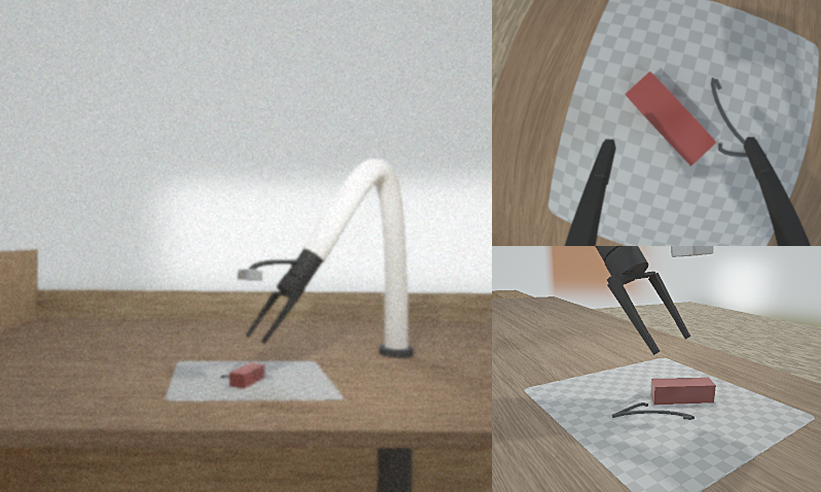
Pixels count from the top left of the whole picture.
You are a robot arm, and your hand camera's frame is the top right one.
Input: How far is the block laterally from where the fingertips are?
Output: left: 0.4 centimeters
Input: What's the range from the camera to the block?
A. 9.4 centimeters
B. 35.3 centimeters
C. 18.2 centimeters
Output: C.
